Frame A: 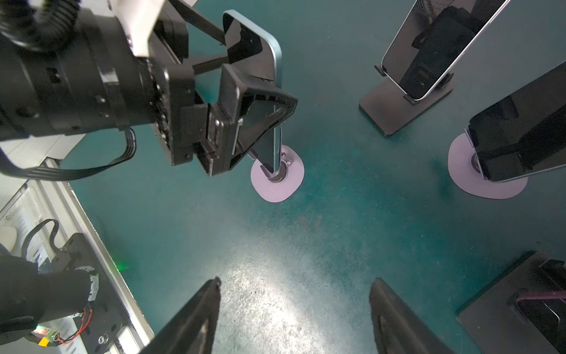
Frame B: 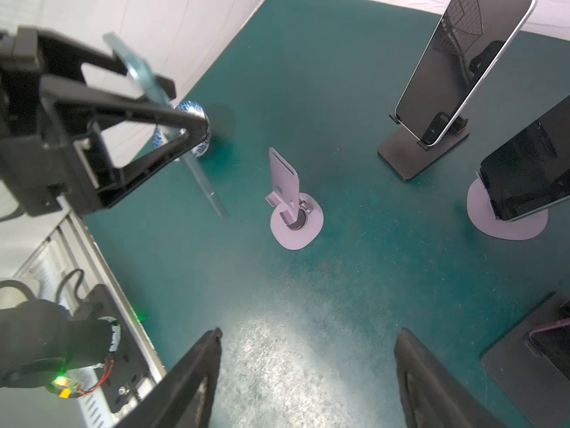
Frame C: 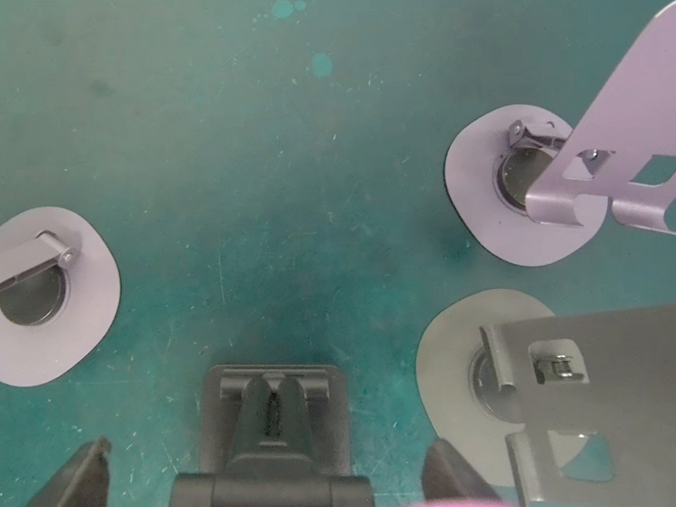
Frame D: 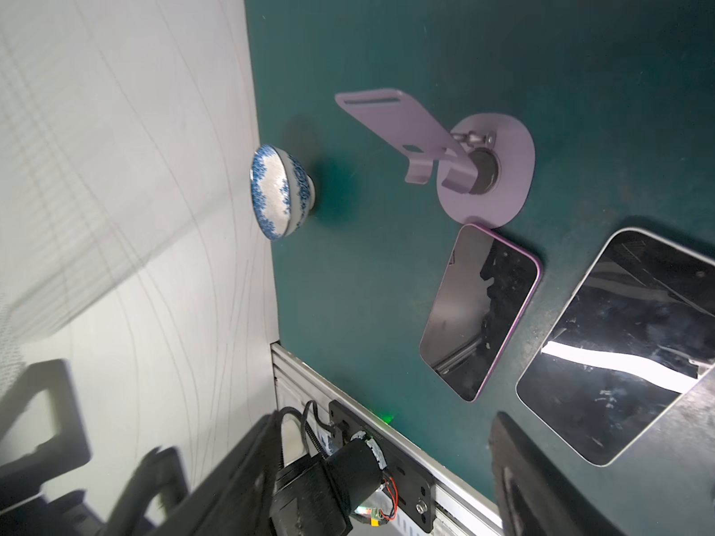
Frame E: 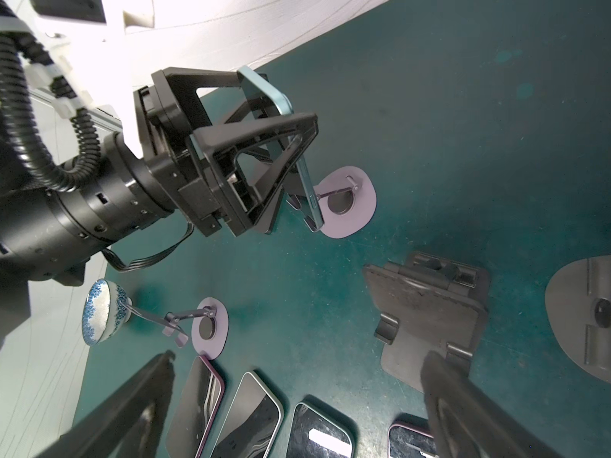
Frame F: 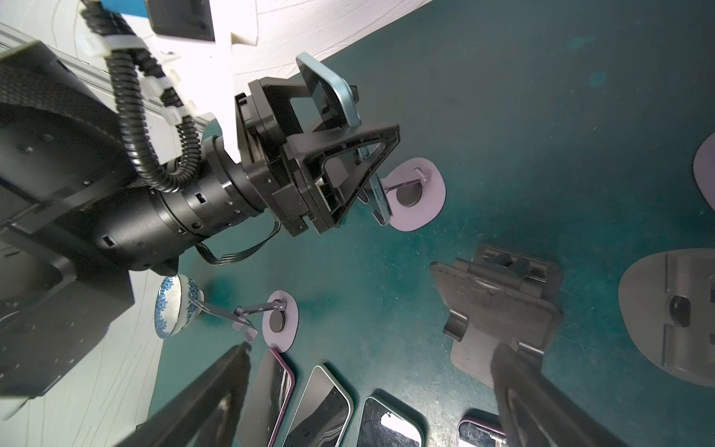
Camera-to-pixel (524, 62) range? about 26.5 centimetres
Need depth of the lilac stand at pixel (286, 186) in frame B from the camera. about 28.9 centimetres
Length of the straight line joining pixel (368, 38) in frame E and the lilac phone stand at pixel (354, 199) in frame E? about 21.7 centimetres
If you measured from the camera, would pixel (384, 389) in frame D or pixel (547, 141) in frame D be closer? pixel (547, 141) in frame D
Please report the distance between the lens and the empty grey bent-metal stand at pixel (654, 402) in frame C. about 15.0 centimetres
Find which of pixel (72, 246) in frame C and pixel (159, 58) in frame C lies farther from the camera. pixel (159, 58) in frame C
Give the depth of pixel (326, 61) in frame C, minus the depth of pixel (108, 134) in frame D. -21.4 centimetres
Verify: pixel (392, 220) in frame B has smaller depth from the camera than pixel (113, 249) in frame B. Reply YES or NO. YES
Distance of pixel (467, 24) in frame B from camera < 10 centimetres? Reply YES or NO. NO
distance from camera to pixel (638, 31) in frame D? about 14.9 centimetres
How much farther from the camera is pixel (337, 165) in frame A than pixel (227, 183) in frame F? 13.9 centimetres
